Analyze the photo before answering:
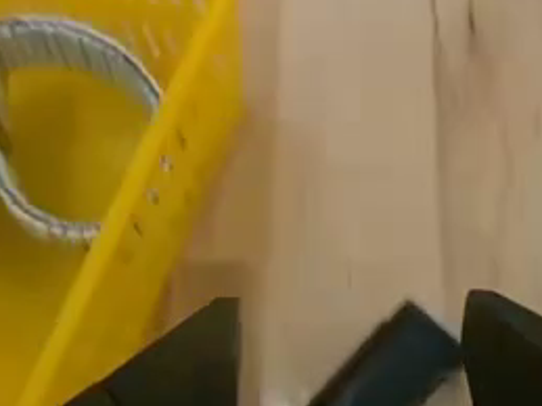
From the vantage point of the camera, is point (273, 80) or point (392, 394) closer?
point (392, 394)

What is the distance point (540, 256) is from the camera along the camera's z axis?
0.161 m

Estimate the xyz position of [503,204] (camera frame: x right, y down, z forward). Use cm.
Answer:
(5.8, 0.0, 16.8)

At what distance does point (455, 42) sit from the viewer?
0.611 feet

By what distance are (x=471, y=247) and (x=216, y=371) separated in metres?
0.100

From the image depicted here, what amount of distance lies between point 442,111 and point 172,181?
0.077m

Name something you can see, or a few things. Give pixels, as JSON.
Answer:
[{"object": "metal-band watch", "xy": [32, 116]}]

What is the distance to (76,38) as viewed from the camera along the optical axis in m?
0.180

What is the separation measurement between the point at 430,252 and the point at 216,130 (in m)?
0.061

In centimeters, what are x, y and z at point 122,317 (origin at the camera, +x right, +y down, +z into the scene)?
(-3.2, 2.5, 15.0)

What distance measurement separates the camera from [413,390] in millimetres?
147

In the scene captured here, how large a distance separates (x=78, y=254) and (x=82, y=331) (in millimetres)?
65

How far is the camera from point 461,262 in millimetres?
165

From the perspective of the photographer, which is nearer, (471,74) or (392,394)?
(392,394)

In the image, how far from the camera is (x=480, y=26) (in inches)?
7.34

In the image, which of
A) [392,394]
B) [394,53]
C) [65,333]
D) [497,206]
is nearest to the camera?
[65,333]

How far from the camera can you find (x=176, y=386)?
2.87 inches

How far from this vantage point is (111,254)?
0.408ft
